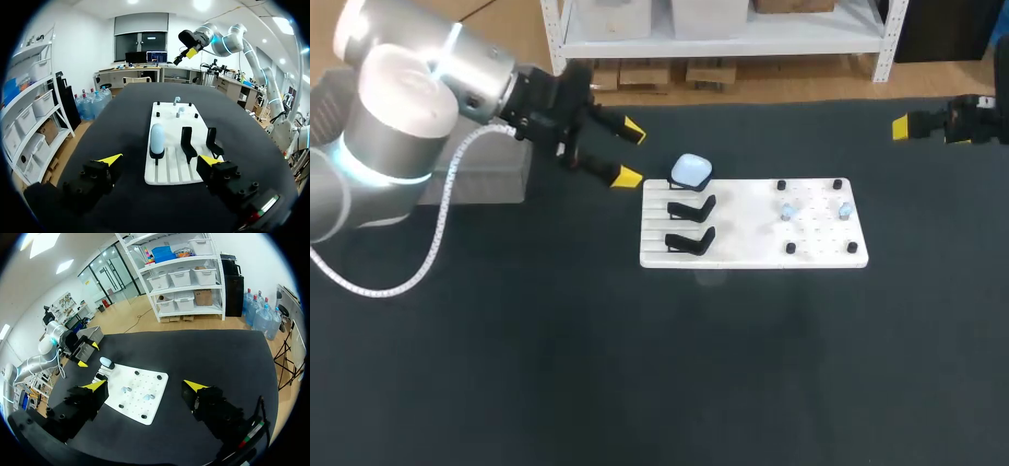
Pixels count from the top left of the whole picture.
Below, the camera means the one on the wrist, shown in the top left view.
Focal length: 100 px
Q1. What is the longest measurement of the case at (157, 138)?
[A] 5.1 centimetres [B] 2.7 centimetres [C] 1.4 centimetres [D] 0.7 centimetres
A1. A

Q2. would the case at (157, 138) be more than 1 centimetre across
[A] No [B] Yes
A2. B

